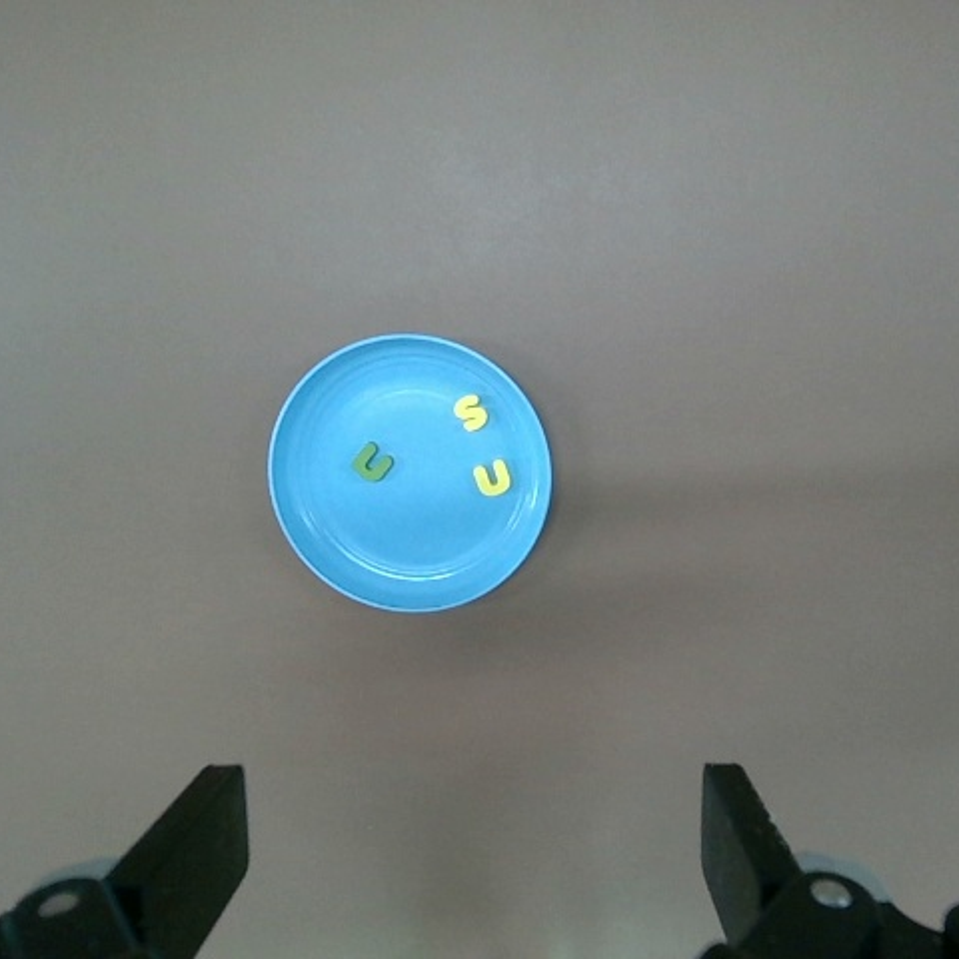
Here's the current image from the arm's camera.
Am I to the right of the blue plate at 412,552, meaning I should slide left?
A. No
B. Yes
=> B
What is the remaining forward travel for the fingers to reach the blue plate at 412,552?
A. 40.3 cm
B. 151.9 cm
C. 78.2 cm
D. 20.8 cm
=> A
